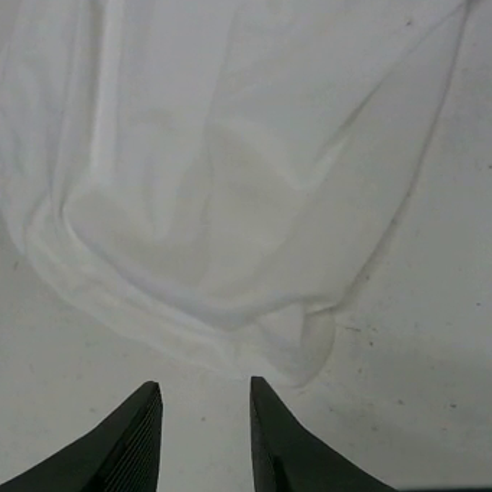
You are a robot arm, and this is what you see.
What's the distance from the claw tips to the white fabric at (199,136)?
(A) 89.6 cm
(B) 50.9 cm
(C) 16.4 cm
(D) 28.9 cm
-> C
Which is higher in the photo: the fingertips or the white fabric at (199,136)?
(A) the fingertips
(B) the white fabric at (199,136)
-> B
